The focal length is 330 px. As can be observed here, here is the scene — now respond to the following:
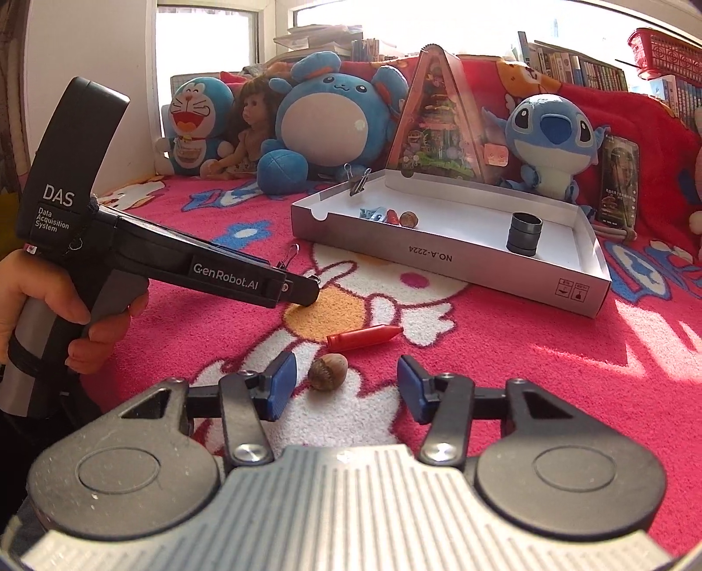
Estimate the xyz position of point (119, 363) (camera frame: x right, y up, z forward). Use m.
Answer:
(-0.153, -0.056, 0.176)

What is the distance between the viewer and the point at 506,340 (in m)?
0.195

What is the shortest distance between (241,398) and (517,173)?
1.659 ft

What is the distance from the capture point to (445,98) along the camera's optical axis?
433mm

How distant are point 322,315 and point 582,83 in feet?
2.088

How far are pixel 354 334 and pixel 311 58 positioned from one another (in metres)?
0.491

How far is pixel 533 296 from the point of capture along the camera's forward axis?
227 millimetres

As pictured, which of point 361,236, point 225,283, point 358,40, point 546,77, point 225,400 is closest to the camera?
point 225,400

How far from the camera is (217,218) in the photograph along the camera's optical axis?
15.61 inches

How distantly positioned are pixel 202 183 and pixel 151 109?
11.47 inches

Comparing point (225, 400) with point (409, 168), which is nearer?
point (225, 400)

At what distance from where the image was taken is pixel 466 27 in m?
0.593

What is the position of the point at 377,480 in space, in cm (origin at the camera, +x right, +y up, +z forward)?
(0.5, -3.5, 4.9)

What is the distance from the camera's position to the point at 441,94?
1.419 feet

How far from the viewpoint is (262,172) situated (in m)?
0.458

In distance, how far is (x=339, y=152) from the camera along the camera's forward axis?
510 millimetres

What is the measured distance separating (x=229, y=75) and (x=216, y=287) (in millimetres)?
793

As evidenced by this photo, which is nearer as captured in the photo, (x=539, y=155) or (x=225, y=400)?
(x=225, y=400)

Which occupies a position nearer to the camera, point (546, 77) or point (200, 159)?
point (546, 77)

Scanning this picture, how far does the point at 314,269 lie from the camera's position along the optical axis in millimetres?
279

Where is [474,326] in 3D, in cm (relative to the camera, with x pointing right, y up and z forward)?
(8.6, -3.1, 20.8)

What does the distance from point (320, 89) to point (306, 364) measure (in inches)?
18.50

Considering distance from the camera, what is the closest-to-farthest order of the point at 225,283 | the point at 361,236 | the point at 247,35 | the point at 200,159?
the point at 225,283 → the point at 361,236 → the point at 200,159 → the point at 247,35
